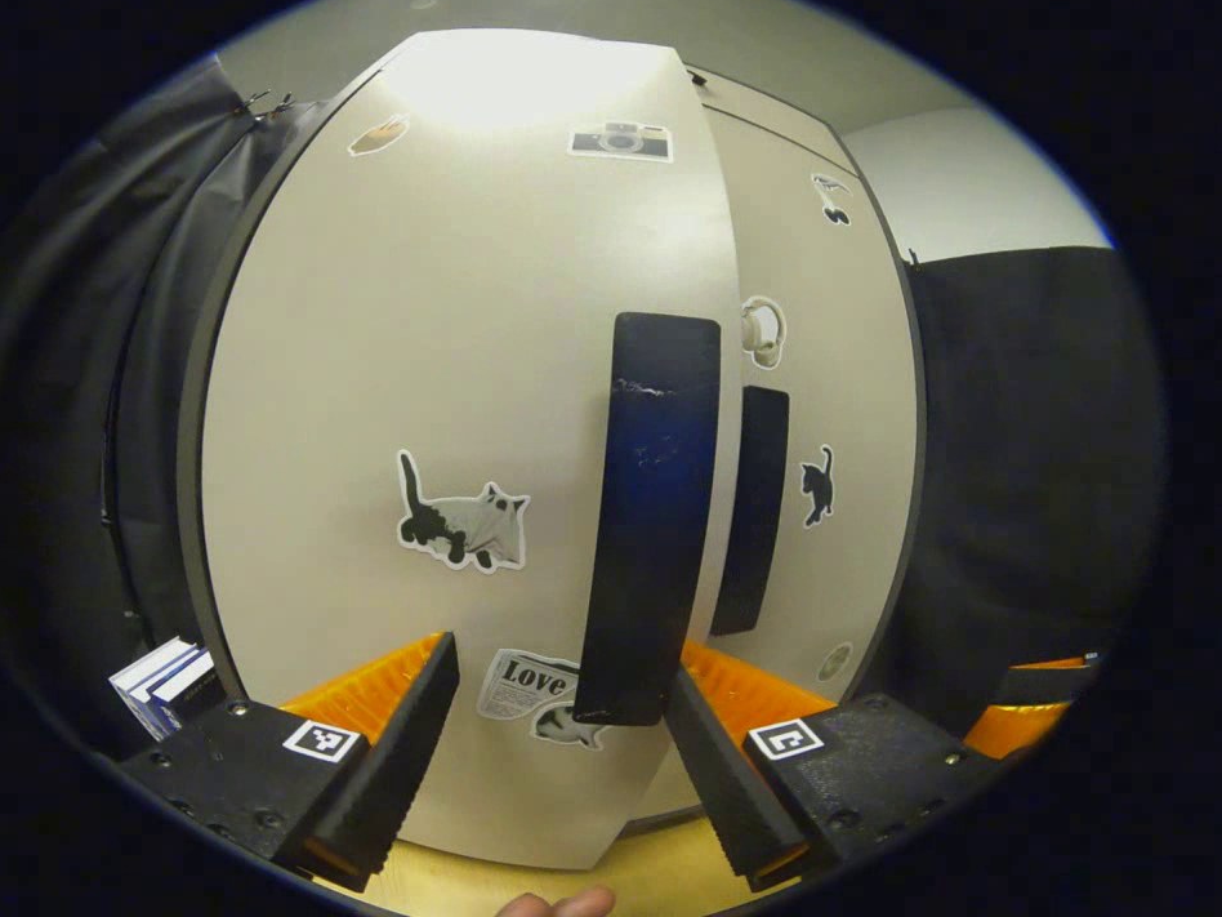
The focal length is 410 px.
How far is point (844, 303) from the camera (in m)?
0.22
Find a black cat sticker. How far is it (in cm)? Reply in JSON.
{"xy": [465, 532], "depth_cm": 14.7}
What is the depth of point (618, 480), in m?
0.11
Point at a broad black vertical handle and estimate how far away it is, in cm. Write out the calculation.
Position in the image: (665, 347)
Edge pixels: (599, 515), (706, 527)
Size in pixels = √((706 - 599)² + (527 - 515)²) = 108 px
Real size ≈ 3.0 cm
Depth = focal length × real size / size in pixels = 410 × 3.0 / 108 = 11.4 cm
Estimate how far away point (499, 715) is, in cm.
14.8
